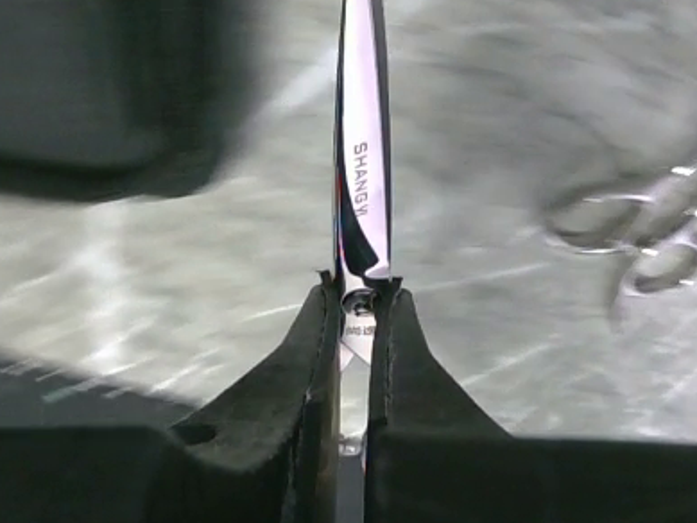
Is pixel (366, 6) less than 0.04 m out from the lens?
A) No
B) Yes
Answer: A)
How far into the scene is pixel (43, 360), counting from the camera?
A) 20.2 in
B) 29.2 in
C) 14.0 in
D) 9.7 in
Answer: D)
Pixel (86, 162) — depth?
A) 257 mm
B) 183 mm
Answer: B)
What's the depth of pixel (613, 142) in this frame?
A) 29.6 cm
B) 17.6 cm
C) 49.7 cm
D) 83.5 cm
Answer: B)
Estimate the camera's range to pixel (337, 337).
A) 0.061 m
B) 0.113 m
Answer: B)
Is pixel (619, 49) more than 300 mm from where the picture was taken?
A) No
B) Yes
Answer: A)
